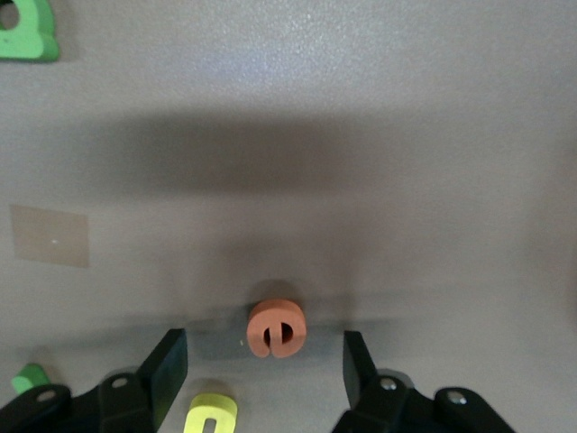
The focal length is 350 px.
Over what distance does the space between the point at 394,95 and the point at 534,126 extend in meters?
0.055

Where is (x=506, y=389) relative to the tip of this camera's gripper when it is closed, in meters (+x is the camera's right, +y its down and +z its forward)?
(0.116, 0.024, 0.005)

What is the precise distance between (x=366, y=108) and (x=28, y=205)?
0.136 m

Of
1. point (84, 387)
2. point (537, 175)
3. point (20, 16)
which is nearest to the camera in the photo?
point (20, 16)

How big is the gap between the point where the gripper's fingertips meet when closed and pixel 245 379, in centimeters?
2.0

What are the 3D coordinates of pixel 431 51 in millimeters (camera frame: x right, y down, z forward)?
(49, -58, 121)

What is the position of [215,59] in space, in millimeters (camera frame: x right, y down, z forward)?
(-26, -55, 121)

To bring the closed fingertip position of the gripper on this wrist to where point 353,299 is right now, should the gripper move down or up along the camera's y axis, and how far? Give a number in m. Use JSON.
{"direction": "up", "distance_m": 0.024}

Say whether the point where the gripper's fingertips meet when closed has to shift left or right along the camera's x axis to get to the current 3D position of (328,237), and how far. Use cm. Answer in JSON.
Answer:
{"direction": "right", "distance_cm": 2.6}

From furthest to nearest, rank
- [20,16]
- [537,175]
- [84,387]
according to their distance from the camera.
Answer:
[84,387], [537,175], [20,16]

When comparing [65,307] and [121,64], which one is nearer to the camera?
[121,64]

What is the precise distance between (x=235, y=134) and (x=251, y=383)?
0.116 metres

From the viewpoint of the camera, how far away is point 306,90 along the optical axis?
125 mm

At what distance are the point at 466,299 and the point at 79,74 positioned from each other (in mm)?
177

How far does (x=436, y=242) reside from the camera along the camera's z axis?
14.4 cm

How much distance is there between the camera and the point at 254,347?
15.0 cm

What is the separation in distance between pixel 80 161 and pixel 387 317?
0.463 feet

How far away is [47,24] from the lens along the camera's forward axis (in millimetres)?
113

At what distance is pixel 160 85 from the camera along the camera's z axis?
12.3cm

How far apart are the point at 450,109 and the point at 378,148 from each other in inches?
1.15

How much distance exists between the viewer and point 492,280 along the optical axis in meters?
0.149

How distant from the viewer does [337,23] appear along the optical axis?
118 mm

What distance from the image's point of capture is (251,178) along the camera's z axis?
134 millimetres

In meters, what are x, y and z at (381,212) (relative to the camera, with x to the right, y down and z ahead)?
(0.036, -0.002, 0.139)

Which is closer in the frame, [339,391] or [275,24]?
[275,24]

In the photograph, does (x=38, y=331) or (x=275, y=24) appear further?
(x=38, y=331)

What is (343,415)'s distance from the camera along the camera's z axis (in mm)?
90
